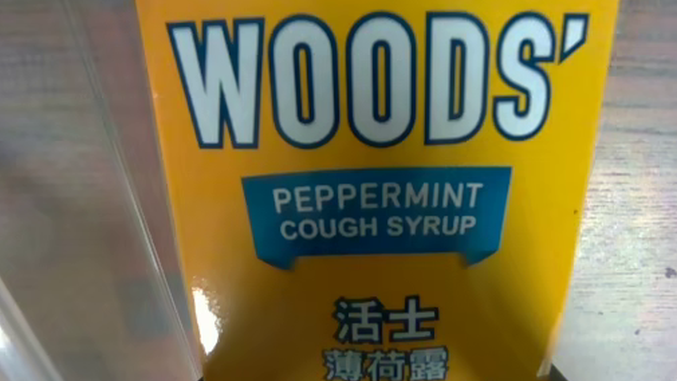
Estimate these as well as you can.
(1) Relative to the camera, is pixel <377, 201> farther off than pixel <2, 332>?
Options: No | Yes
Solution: No
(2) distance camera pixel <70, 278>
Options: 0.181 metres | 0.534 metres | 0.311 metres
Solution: 0.181 metres
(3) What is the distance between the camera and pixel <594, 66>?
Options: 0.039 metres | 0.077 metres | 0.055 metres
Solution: 0.055 metres
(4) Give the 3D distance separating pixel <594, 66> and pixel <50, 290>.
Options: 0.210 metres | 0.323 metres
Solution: 0.210 metres
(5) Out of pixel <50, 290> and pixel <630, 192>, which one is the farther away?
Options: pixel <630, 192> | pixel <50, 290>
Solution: pixel <50, 290>
